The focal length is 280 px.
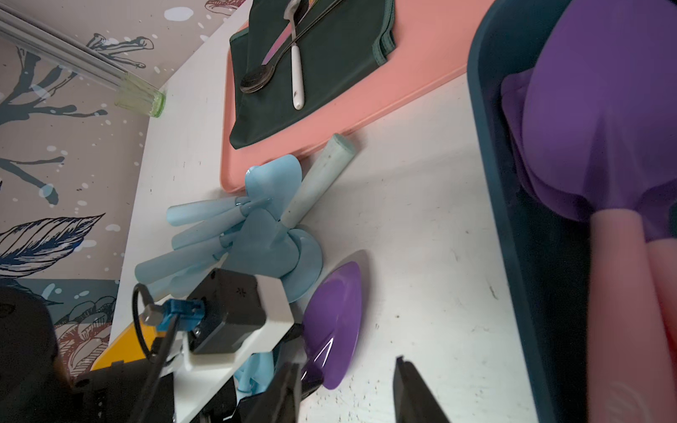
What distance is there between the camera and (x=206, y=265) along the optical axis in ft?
1.094

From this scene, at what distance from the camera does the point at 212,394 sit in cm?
16.1

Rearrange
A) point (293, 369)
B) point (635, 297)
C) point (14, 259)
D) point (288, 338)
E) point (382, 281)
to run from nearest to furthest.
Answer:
point (293, 369) < point (635, 297) < point (382, 281) < point (288, 338) < point (14, 259)

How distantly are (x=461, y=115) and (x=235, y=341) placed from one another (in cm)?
21.1

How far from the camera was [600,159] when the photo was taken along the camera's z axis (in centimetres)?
13.7

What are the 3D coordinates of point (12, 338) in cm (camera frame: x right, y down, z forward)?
(-12.9, 4.7, 11.3)

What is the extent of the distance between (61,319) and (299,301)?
628 mm

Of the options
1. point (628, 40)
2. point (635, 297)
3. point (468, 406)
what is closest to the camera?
point (635, 297)

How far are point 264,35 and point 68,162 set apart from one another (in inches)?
21.94

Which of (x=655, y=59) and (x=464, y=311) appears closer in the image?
(x=655, y=59)

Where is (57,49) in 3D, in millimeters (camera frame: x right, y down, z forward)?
(-611, -328, 626)

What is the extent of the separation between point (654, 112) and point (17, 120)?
3.051 ft

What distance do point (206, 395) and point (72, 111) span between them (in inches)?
31.14

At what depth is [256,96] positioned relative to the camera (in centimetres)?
39.7

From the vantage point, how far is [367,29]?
0.947 ft

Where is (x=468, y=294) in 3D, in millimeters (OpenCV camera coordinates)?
(89, 53, 190)

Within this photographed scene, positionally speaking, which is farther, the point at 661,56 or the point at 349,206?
the point at 349,206

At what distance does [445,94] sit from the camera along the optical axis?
0.753 ft

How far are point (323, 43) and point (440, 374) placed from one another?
0.329 metres

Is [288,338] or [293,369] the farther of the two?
[288,338]

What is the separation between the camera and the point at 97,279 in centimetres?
64.3

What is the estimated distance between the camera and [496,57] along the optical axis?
161 mm

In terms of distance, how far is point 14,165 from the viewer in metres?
0.573
